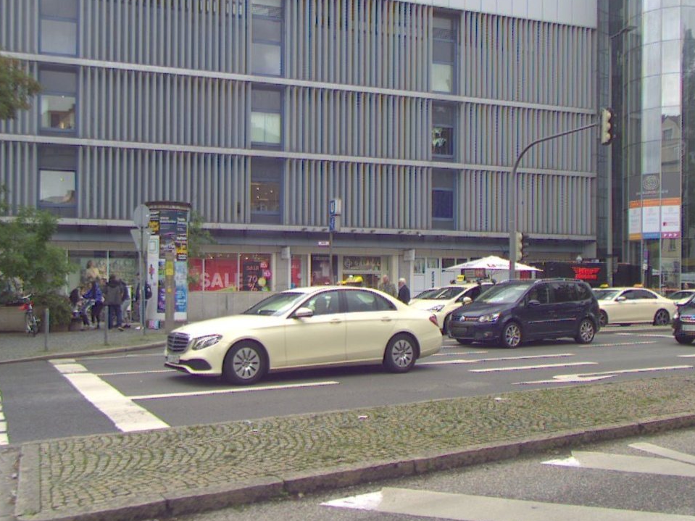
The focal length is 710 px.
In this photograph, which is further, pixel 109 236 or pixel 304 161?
pixel 304 161

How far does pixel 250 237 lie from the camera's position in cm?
4003

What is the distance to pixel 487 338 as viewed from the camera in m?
18.9

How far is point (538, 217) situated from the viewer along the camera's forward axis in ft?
154

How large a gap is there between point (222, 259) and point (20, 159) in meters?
12.4

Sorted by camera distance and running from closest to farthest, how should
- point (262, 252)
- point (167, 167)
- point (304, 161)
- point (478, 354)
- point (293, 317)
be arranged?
point (293, 317) < point (478, 354) < point (167, 167) < point (304, 161) < point (262, 252)

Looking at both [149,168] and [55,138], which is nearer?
[55,138]

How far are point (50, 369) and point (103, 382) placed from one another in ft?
7.49

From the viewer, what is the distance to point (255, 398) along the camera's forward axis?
8947 mm

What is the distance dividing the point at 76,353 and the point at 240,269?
91.7 feet

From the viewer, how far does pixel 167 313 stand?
20103mm

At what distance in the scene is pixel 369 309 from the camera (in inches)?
469

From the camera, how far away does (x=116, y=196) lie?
37.0 meters

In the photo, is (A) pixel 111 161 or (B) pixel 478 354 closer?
(B) pixel 478 354

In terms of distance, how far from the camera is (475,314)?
1784 centimetres

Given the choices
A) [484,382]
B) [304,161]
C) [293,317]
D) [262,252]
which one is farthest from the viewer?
[262,252]

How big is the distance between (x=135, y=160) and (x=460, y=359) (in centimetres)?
2770

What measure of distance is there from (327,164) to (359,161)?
2.02 m

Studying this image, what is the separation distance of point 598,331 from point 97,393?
46.6 ft

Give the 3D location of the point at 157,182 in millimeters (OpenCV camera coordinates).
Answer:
(-10136, -3978, 37281)

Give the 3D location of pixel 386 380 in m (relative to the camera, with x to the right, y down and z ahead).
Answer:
(0.57, 1.74, 10.77)

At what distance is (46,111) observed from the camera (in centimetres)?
3724

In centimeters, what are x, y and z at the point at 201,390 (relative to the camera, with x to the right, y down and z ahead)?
(-196, 167, 935)
